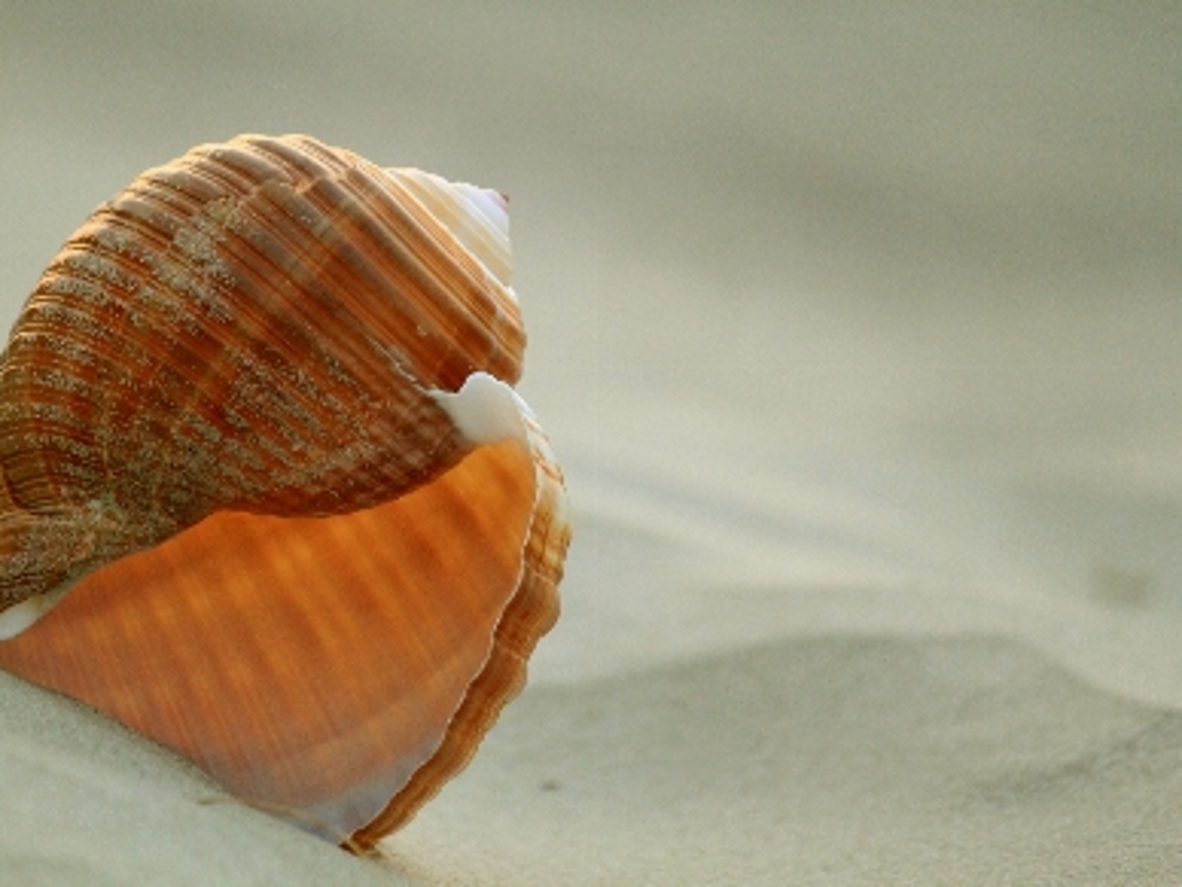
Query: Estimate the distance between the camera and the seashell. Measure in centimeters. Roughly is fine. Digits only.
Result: 23
